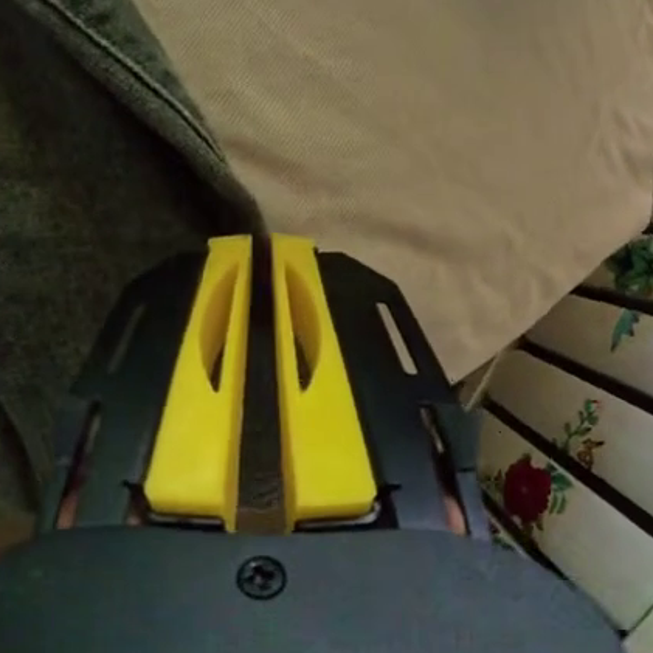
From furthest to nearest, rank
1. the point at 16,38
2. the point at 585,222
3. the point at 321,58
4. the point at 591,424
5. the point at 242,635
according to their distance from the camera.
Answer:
the point at 591,424
the point at 585,222
the point at 321,58
the point at 16,38
the point at 242,635

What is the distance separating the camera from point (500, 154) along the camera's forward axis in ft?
0.703

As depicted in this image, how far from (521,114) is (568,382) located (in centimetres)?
57.1

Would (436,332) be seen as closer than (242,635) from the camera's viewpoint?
No

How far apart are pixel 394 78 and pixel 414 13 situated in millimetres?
38

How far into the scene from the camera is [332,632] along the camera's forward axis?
0.047 meters

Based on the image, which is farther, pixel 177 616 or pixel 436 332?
pixel 436 332

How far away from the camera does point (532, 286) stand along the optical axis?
0.803ft

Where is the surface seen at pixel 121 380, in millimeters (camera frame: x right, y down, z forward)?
(-37, 11, 75)

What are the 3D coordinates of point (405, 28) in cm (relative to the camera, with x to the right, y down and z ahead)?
(4.5, -14.3, 18.1)

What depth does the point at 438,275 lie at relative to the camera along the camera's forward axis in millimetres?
222

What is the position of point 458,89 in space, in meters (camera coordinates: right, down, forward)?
(0.072, -0.117, 0.197)

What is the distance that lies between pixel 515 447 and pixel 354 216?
64.2 cm

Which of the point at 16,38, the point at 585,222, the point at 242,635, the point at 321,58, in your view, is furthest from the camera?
the point at 585,222

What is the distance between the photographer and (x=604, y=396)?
0.590 m

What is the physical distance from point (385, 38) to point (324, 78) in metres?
0.038

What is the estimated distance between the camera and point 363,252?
20.8 cm

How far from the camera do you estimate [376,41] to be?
0.590 feet

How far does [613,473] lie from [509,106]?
53.9cm

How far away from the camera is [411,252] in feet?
0.704

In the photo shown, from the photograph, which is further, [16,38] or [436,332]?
[436,332]

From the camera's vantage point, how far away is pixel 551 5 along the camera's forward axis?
0.650 feet

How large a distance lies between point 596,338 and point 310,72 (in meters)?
0.661
